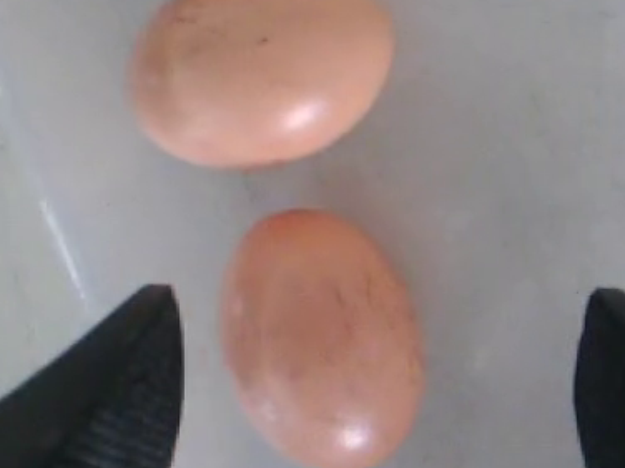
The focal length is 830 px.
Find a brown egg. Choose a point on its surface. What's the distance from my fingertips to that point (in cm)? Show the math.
Where the fingertips would meet: at (379, 358), depth ≈ 12.0 cm
Brown egg: at (319, 327), depth ≈ 16.5 cm
Forward = object depth - fingertip depth = 16.5 - 12.0 = 4.5 cm
Right of the fingertips ≈ -1.2 cm
Down from the fingertips ≈ 0.6 cm
Total distance = √(forward² + right² + down²) = √(4.5² + (-1.2)² + 0.6²) = 4.7 cm
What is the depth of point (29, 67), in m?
0.22
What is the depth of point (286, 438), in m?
0.17
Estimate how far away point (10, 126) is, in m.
0.22
